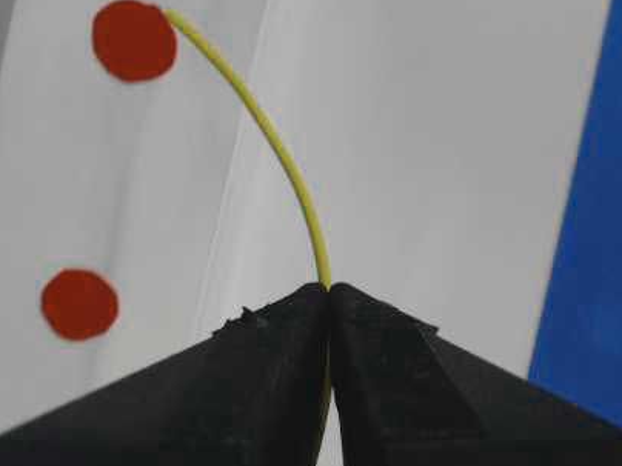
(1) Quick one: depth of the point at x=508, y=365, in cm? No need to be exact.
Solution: It's roughly 25cm from the lens.
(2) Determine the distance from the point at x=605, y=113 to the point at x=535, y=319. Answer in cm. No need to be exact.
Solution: I'd say 6cm.
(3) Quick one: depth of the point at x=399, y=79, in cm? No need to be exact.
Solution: I'd say 24cm.
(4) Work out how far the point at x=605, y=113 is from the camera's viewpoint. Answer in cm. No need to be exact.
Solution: Maybe 25cm.
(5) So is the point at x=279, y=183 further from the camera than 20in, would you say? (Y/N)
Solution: N.
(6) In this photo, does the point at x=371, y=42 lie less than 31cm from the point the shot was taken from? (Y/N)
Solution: Y.
